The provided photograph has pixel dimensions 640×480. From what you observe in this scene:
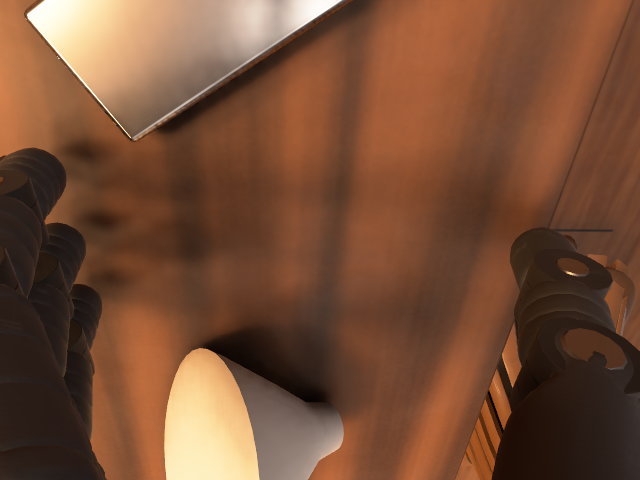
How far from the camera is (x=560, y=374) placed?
0.082 metres

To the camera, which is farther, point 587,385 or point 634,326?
point 634,326

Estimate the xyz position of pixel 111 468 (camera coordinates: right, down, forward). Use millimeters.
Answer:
(-101, 111, 208)

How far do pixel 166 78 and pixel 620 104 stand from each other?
1036 mm

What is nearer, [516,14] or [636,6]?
[516,14]

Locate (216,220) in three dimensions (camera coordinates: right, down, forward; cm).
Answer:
(-3.4, -0.7, 14.3)

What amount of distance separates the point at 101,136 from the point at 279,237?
6.2 centimetres

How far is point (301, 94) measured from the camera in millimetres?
124

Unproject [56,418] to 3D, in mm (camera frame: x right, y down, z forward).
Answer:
(-30, 20, 49)

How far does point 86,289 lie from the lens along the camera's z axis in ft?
0.454

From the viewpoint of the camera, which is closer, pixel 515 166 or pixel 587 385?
pixel 587 385

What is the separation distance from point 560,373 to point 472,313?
9.2 centimetres

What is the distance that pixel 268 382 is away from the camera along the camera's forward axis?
162 mm

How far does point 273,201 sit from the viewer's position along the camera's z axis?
0.141 m

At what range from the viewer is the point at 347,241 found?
0.151 meters

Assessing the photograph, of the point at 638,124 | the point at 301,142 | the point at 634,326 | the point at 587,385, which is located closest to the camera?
the point at 587,385

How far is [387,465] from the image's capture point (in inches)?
8.81

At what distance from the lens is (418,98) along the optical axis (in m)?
0.127

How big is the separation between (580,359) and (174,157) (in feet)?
0.383

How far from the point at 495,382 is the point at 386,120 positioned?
755mm

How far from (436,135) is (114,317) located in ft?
0.432

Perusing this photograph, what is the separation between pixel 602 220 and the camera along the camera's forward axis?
3.350 feet

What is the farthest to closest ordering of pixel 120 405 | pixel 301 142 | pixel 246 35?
pixel 120 405
pixel 301 142
pixel 246 35
